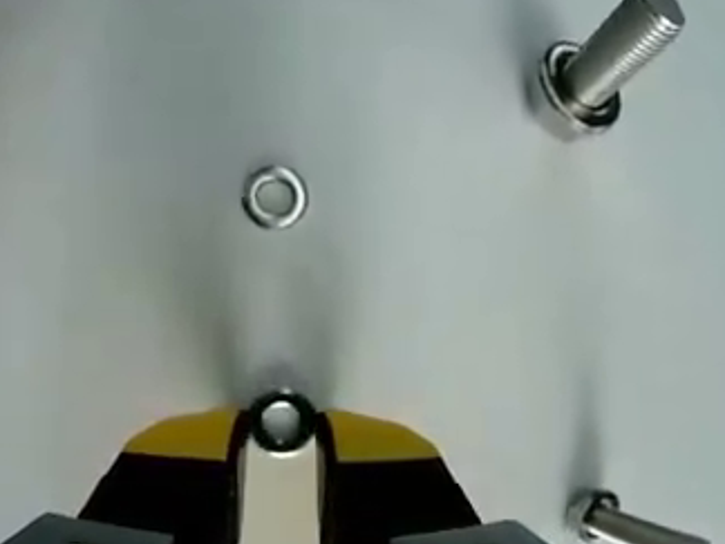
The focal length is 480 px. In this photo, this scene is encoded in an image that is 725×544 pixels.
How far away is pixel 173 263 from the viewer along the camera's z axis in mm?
127

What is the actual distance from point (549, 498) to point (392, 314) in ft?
0.280

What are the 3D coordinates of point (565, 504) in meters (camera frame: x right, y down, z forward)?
(0.073, 0.080, 0.139)

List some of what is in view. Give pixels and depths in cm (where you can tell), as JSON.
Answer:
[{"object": "small bolt", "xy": [638, 536]}, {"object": "large bolt", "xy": [614, 52], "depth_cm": 12.0}, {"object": "small washer", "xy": [280, 424], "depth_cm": 12.4}]

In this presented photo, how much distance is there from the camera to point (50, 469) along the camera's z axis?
0.110 meters

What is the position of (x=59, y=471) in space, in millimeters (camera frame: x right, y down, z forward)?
(-84, 63, 111)

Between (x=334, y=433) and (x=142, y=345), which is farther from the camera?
(x=142, y=345)

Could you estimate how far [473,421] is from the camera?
5.41 inches

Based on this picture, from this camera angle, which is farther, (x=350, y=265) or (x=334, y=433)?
(x=350, y=265)

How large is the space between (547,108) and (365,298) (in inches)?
3.58

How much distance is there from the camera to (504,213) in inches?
5.92

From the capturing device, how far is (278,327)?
13.1cm

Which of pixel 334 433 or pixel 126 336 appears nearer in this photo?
pixel 334 433

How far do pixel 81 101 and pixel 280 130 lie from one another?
0.068 meters

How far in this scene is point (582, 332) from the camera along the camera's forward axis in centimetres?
15.0

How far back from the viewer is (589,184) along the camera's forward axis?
0.160 meters

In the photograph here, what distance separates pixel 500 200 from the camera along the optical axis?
0.151 m

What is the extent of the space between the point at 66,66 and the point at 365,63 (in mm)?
106
